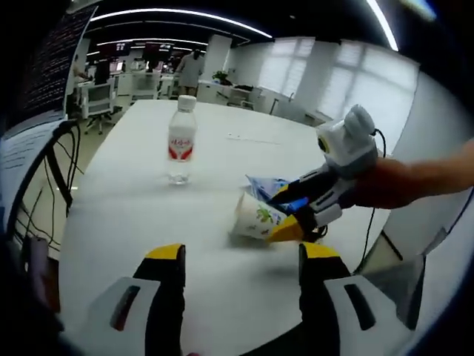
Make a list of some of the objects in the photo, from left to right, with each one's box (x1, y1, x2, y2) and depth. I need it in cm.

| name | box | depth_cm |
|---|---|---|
| white office chair | [132, 73, 160, 102] | 180.6 |
| white office chair | [158, 74, 179, 99] | 250.6 |
| clear plastic bottle | [168, 95, 197, 185] | 24.9 |
| green potted plant | [213, 70, 228, 85] | 311.1 |
| white office chair | [227, 87, 250, 108] | 331.0 |
| white paper cup | [231, 192, 287, 240] | 23.4 |
| white office chair | [241, 88, 262, 111] | 311.0 |
| blue plastic packet | [246, 176, 308, 214] | 34.7 |
| white window blind | [258, 38, 314, 96] | 320.0 |
| white window blind | [318, 67, 355, 119] | 230.8 |

